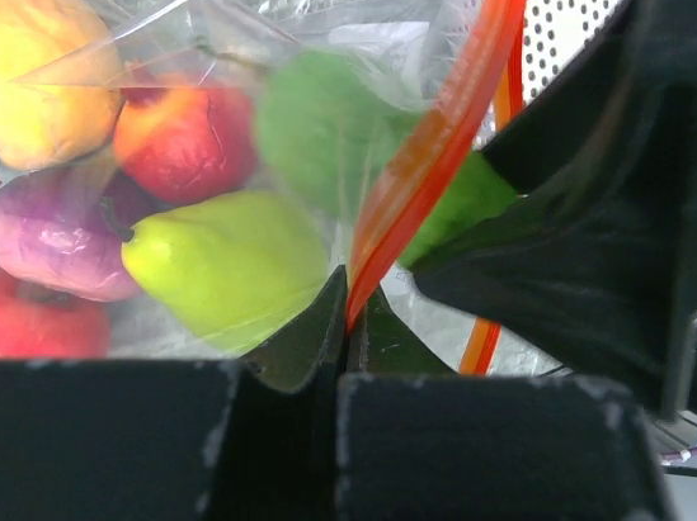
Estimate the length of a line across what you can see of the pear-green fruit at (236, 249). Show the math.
Physical size ≈ 6.9 cm
Edges: (173, 313), (287, 199)
Size in the image = √((287 - 173)² + (313 - 199)²) = 161 px
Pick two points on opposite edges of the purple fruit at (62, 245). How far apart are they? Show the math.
Physical size ≈ 5.8 cm
Edges: (55, 290), (77, 166)
Size in the image = √((77 - 55)² + (290 - 166)²) = 126 px
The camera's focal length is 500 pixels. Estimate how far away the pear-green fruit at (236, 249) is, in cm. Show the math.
Depth = focal length × physical size / size in the image = 500 × 6.9 / 161 = 21.4 cm
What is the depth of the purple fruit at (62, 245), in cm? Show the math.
Depth = focal length × physical size / size in the image = 500 × 5.8 / 126 = 23.0 cm
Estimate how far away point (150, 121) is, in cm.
22.3
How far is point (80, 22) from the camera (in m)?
0.221
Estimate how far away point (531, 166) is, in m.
0.163
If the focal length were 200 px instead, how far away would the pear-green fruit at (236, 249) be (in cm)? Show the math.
Depth = focal length × physical size / size in the image = 200 × 6.9 / 161 = 8.6 cm
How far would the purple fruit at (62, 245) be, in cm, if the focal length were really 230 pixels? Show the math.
Depth = focal length × physical size / size in the image = 230 × 5.8 / 126 = 10.6 cm
